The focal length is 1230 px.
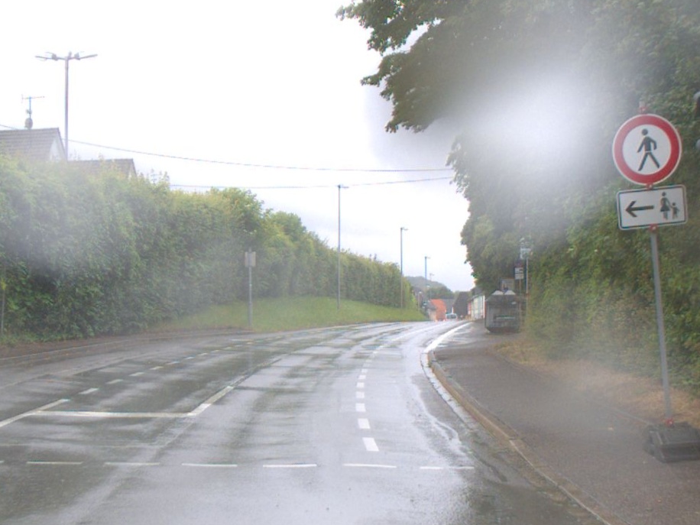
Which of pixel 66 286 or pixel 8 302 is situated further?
pixel 66 286

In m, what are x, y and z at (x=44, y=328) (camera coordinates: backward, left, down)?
(-32.63, 8.14, 1.67)

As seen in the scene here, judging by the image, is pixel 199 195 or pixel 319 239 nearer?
pixel 199 195

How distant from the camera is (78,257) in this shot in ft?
109

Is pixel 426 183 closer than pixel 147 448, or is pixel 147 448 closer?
pixel 426 183

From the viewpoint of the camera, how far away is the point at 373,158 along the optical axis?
438 inches

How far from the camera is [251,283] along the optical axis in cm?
5101

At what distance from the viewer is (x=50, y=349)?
31.0 meters

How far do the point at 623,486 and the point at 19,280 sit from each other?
22.5 meters

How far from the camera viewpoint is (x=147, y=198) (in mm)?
40370

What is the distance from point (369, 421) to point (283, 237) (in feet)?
163

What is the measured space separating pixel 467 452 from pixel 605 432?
87.2 inches

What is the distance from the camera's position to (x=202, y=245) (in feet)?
155

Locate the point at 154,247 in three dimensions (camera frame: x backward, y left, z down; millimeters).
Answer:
(-41644, 6621, -458)

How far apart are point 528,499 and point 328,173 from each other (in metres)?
3.28

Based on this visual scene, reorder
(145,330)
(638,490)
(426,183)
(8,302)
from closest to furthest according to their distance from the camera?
(638,490) < (426,183) < (8,302) < (145,330)

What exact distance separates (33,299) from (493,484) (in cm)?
2217

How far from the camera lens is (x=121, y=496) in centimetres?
930

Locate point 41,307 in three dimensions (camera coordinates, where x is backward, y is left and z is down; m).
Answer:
(-31.76, 8.01, 1.12)

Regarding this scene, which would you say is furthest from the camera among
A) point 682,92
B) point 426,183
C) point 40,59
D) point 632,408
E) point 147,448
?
point 40,59

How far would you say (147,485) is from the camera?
32.2 feet

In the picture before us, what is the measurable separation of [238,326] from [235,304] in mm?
4762

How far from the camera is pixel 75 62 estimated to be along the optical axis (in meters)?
37.2
